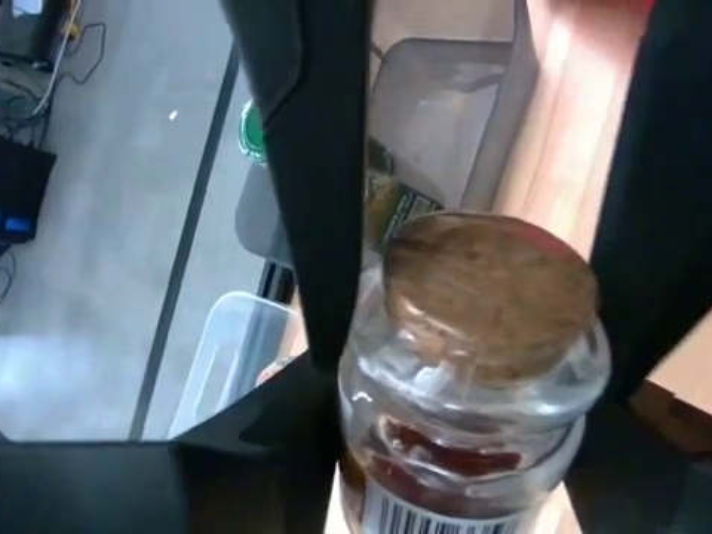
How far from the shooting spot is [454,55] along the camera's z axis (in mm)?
346

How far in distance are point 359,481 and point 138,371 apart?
6.724 feet

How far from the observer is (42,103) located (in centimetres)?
251.7

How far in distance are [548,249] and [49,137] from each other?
9.804 ft

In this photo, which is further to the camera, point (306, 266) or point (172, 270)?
point (172, 270)

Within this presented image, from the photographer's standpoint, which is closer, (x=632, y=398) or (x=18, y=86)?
(x=632, y=398)

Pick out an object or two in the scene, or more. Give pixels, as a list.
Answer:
- small glass jar (478, 389)

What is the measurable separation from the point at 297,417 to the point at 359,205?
30 mm

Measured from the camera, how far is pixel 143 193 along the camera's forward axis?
2.054m

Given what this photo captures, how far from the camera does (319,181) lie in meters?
0.063

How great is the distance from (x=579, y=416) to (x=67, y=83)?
3.009 meters

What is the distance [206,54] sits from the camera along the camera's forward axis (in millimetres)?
1958

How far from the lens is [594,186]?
28.0 centimetres

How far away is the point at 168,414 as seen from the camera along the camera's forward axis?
1.779m

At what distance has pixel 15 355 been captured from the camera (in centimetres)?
243.9

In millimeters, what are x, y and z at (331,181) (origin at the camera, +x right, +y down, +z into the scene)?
(-3, -11, 63)

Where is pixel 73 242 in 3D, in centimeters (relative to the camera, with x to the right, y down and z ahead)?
(-130.2, -11.3, 229.3)

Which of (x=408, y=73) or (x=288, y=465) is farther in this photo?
(x=408, y=73)
